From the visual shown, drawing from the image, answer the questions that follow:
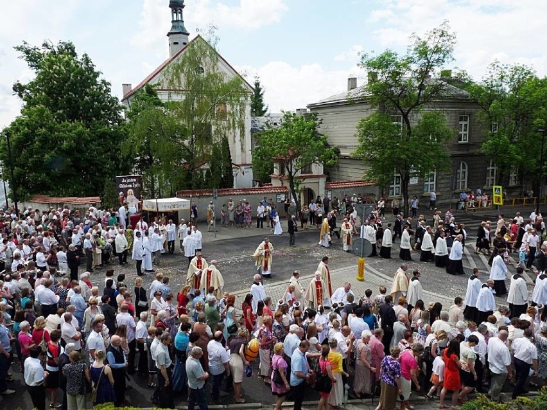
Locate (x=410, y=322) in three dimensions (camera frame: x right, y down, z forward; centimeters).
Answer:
(308, 265, 978)

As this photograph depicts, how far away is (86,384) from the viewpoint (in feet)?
24.1

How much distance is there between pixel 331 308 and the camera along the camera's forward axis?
11336mm

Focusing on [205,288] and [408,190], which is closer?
[205,288]

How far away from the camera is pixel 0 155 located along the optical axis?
1070 inches

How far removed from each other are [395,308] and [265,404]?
12.0 feet

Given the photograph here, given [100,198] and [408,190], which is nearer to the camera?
[100,198]

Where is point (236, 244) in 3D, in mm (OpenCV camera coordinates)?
(-1874, 2005, 22078)

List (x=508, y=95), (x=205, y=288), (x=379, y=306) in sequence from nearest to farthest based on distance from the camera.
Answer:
(x=379, y=306)
(x=205, y=288)
(x=508, y=95)

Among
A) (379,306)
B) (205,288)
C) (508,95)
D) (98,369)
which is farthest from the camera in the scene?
(508,95)

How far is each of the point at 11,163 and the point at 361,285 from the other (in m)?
21.2

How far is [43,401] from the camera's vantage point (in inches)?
305

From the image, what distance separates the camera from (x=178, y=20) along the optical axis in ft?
181

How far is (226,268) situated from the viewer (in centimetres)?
1767

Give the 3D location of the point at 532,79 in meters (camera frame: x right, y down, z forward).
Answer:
(18.73, -9.07, 31.44)

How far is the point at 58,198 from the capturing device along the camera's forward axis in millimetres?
26172

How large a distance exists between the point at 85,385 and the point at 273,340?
3511 millimetres

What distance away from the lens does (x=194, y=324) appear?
881 centimetres

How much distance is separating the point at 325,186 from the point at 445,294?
1663 centimetres

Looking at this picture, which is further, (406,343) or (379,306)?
(379,306)

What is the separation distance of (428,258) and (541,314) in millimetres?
7271

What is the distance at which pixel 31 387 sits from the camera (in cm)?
753

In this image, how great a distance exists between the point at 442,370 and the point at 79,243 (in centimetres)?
1474
